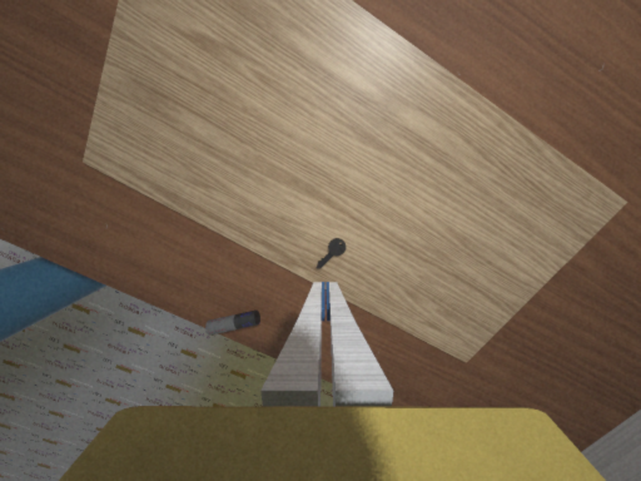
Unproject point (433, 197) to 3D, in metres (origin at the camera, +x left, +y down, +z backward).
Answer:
(-0.120, -0.046, -0.235)

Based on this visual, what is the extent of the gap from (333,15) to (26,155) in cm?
34.1

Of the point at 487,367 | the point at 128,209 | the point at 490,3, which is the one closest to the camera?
the point at 490,3

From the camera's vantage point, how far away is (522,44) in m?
0.196

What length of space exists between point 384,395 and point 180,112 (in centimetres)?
27.5

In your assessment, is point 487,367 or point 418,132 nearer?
point 418,132

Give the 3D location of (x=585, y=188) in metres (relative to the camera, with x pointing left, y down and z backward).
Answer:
(-0.272, -0.053, -0.228)

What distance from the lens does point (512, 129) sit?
0.214 m

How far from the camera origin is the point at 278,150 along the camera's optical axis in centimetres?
22.5

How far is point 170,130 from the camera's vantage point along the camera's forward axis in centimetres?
22.1

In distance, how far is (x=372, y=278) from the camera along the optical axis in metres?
0.265

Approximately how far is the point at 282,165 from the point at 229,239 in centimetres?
10.5

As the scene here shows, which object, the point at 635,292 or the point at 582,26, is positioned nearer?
the point at 582,26

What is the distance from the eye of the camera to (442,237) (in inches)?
9.74

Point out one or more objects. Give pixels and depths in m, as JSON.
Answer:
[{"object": "battery", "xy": [233, 322], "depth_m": 0.272}, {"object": "key", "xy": [333, 251], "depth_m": 0.252}]

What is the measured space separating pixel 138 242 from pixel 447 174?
35.3cm

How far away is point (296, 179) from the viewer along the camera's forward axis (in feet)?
0.763

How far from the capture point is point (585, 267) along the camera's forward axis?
25.7 centimetres
